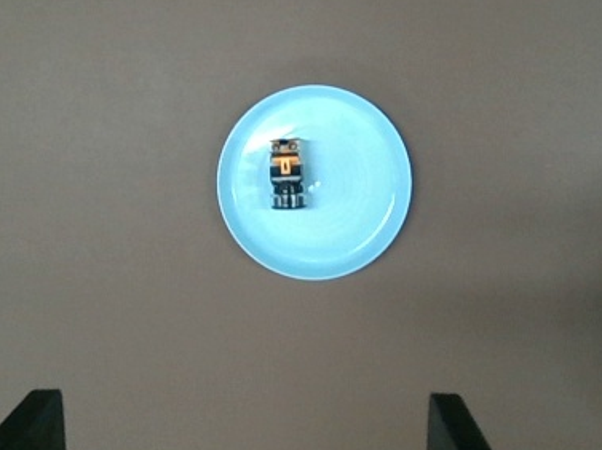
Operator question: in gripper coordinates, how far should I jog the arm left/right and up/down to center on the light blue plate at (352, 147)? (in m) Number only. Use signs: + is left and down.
-0.074, -0.068
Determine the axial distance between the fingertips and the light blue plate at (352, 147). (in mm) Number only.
437
